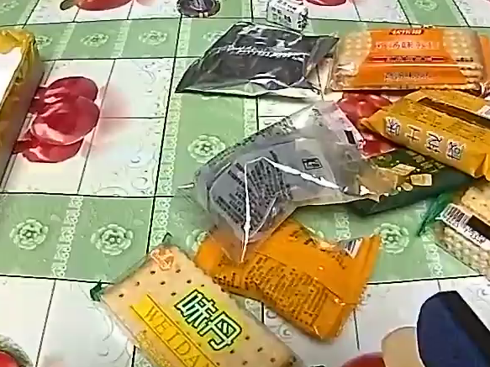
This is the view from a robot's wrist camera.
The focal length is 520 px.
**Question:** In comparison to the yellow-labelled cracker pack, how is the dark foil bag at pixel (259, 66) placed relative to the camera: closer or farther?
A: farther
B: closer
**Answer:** A

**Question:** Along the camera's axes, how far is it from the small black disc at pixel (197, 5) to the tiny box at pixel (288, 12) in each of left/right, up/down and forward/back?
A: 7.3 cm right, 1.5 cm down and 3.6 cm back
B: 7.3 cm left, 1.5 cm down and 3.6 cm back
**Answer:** A

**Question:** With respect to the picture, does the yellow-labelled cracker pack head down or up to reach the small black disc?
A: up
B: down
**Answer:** A

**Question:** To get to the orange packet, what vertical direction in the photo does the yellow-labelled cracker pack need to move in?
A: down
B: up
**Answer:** B

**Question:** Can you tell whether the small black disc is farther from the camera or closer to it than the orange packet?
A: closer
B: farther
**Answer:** B

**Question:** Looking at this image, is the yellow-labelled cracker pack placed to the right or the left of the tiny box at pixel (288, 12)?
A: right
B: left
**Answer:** B

